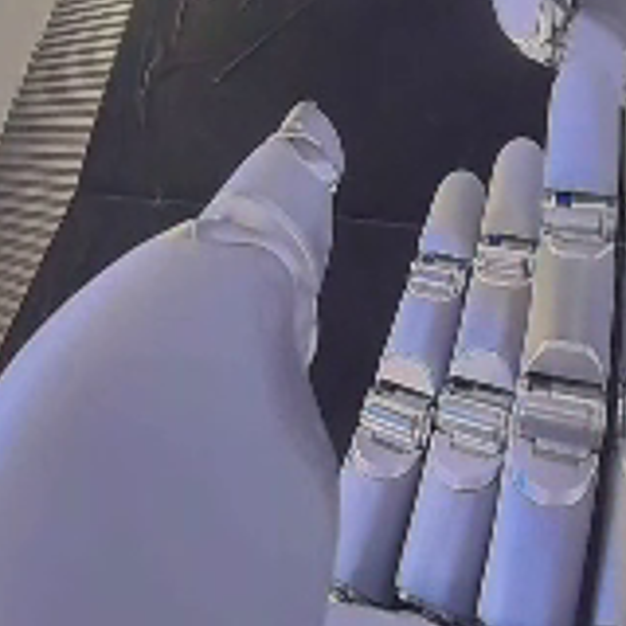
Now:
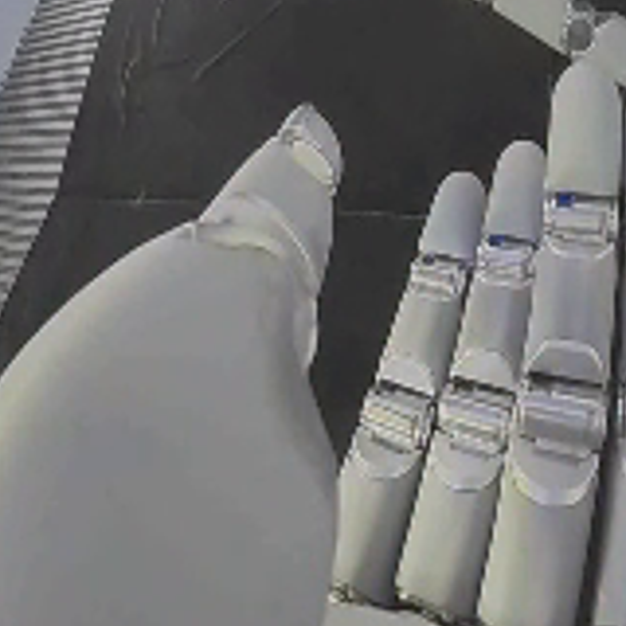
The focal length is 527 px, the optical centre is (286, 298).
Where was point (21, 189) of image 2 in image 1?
[41, 182]
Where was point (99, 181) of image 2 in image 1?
[119, 179]
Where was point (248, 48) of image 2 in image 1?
[269, 52]
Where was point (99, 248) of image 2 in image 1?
[118, 246]
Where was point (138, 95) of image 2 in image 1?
[159, 95]
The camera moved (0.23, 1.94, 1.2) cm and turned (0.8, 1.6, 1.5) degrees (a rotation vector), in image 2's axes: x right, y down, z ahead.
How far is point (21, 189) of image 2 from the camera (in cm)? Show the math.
Match in image 1: (41, 182)
Lens distortion: too large to triangulate
Depth by eye: about 133.5 cm
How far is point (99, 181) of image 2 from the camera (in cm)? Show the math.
Match in image 1: (119, 179)
Lens distortion: too large to triangulate
Depth by eye: about 111.3 cm
